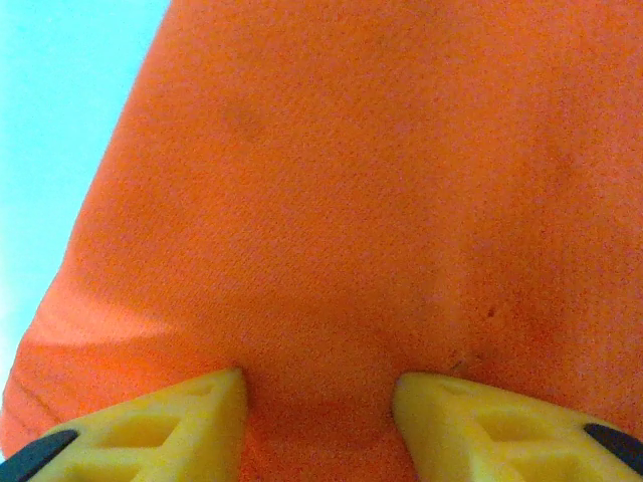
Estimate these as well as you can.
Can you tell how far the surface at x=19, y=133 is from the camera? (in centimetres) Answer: 9.3 cm
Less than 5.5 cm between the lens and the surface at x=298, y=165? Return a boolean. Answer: false
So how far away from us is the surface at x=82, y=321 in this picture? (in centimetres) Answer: 9.4 cm
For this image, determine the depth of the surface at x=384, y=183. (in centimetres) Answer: 8.1 cm
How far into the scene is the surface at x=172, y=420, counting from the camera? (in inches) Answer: 2.8 in
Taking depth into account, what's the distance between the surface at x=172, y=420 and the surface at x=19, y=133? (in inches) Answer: 3.0 in
